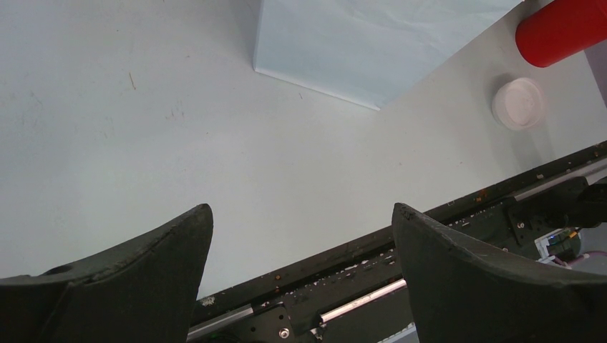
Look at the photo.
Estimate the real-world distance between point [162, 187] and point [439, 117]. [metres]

0.458 m

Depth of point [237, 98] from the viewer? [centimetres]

45.6 cm

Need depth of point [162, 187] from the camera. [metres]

0.417 m

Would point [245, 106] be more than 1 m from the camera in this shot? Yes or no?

no

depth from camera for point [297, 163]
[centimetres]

46.4 cm

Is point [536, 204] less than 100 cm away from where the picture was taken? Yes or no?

yes

